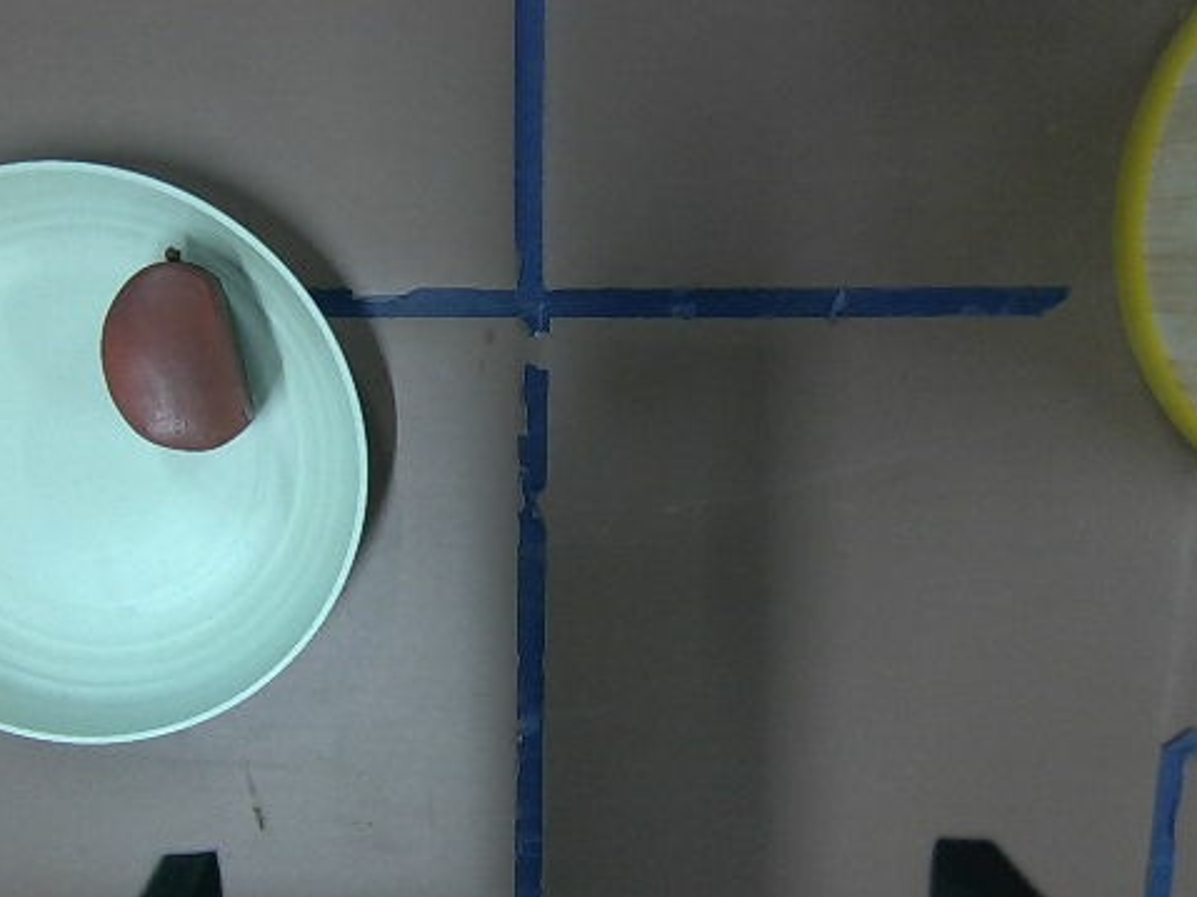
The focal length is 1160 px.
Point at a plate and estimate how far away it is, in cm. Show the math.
Position in the image: (81, 583)
Endpoints: (72, 163), (72, 740)
Size in pixels = 740 − 163 = 577 px
True size ≈ 19.9 cm
Distance = focal length × true size / size in pixels = 1160 × 19.9 / 577 = 40.0 cm
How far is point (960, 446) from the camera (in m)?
0.412
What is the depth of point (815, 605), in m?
0.424
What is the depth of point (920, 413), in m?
0.410
